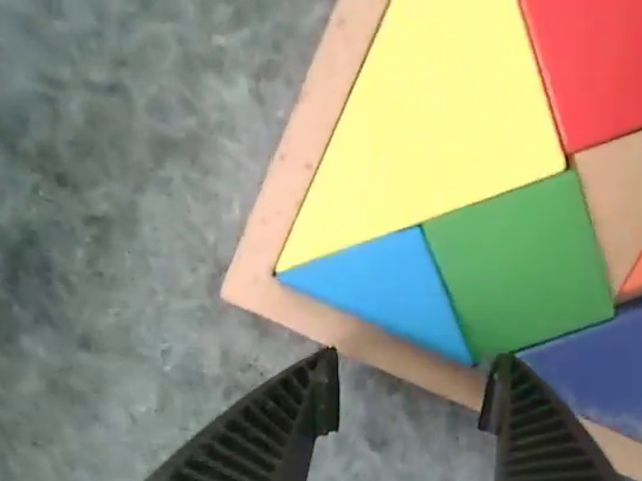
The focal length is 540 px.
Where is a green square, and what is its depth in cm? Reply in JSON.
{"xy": [517, 254], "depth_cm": 12.2}
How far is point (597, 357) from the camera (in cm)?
12.7
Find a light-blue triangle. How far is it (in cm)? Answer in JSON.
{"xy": [383, 280], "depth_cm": 12.4}
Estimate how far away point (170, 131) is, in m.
0.127
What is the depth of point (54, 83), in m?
0.125
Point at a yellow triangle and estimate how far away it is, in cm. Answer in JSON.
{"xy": [446, 127], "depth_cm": 11.8}
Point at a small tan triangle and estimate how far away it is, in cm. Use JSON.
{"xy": [633, 174], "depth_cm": 11.9}
